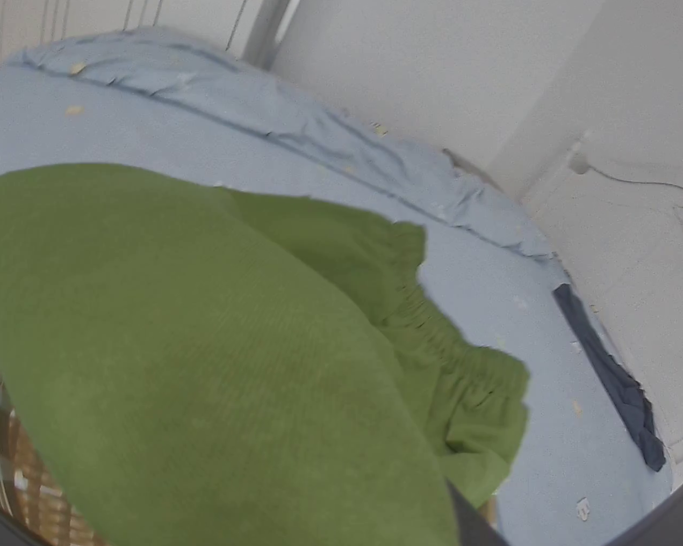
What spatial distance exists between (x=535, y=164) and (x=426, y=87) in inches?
30.97

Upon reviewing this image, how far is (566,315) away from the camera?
0.669 metres

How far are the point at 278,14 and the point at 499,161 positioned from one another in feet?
5.298

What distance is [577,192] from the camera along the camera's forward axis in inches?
42.27

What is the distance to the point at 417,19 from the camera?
1051 millimetres

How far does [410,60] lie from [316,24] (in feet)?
1.732

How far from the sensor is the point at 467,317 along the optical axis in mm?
406

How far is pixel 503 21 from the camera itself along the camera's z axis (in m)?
1.044

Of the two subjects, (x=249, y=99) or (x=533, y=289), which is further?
(x=533, y=289)

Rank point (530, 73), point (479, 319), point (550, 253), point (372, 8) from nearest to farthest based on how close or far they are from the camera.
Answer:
point (479, 319)
point (550, 253)
point (372, 8)
point (530, 73)

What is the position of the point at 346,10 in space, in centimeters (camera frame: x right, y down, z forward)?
(3.3, -125.9, 100.3)

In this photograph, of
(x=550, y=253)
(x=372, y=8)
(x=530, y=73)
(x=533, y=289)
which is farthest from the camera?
(x=530, y=73)

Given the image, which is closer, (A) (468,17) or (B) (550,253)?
(B) (550,253)

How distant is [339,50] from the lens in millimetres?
1152

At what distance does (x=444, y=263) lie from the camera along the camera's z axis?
1.605 ft

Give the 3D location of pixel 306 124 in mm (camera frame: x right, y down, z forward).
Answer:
(-71, -301, 517)

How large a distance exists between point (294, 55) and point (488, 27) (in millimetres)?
1084

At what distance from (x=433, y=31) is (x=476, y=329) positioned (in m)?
1.535

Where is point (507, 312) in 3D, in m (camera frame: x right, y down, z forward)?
(0.315, 0.080, 0.488)

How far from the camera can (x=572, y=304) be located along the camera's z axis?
67.1cm

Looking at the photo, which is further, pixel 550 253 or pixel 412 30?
pixel 412 30

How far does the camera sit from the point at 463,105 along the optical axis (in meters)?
1.415

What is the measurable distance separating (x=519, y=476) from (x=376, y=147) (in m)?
0.627
